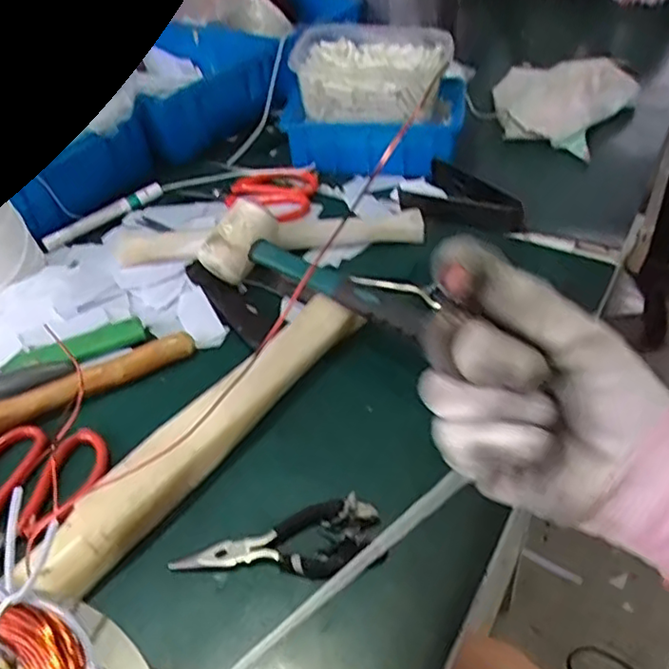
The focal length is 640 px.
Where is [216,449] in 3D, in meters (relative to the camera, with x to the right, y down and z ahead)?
(-0.081, 0.078, 0.441)

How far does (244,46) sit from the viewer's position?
81.0 cm

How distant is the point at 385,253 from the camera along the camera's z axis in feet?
2.059

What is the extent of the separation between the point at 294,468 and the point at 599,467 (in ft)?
0.836

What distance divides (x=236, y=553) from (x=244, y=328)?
0.203 m

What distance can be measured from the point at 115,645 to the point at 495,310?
0.185 m

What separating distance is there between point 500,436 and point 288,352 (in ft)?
0.884

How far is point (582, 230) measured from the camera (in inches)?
24.75

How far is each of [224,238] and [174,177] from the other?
0.230 meters

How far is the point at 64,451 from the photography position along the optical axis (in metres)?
0.458

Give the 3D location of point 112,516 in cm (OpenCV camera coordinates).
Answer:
(-13.6, 11.2, 39.6)

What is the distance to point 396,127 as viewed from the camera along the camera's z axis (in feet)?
2.159

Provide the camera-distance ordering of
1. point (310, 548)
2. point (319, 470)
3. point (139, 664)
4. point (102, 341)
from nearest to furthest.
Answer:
point (139, 664), point (310, 548), point (319, 470), point (102, 341)

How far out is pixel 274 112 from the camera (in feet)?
2.527

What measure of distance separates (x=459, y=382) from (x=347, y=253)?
369 mm

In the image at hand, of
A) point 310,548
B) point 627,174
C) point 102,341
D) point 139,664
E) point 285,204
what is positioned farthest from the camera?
point 627,174

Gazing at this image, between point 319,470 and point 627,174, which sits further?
point 627,174

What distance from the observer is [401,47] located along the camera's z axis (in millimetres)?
686

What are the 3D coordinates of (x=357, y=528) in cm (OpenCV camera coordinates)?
(1.5, 12.3, 40.7)

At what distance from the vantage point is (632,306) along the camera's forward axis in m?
1.512

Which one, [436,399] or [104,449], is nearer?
[436,399]

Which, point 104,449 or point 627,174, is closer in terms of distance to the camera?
point 104,449

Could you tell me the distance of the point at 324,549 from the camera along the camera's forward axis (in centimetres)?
40.0
